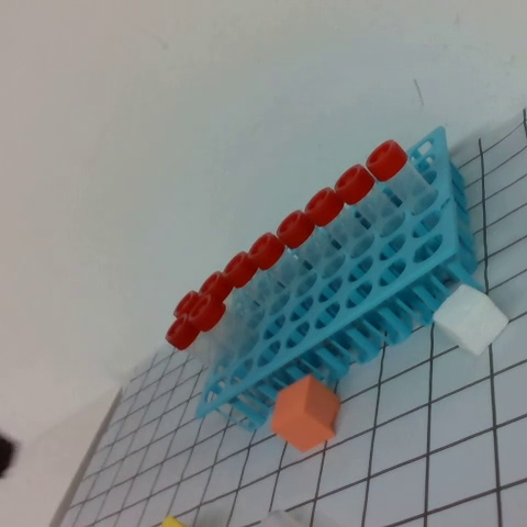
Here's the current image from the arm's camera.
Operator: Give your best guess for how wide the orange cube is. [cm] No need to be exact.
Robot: around 5 cm
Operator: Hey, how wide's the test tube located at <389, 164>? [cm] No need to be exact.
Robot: around 2 cm
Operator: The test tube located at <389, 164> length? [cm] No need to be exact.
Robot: around 6 cm
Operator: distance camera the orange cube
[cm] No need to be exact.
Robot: around 44 cm
